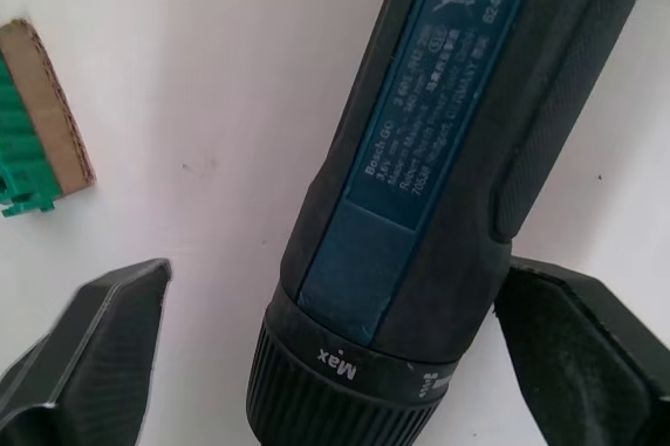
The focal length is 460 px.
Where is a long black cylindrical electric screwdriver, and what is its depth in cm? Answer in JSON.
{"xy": [489, 49], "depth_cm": 6.4}
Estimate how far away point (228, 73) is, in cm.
10.9
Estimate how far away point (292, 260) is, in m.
0.087
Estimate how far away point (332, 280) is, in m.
0.080
